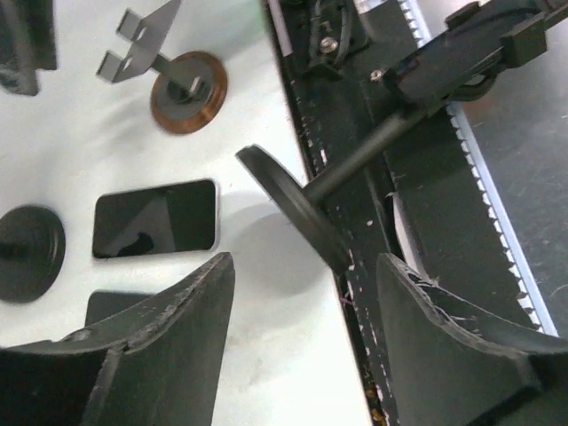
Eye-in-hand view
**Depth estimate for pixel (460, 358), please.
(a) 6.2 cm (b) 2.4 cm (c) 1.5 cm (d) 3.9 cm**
a

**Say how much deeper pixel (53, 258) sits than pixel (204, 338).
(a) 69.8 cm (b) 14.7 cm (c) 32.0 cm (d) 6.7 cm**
c

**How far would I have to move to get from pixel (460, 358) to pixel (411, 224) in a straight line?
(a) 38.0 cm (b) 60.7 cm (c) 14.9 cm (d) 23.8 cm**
d

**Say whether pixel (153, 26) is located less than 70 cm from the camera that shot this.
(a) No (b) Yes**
b

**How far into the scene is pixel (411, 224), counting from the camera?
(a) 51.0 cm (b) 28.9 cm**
b

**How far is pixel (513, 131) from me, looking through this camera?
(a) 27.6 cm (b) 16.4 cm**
a

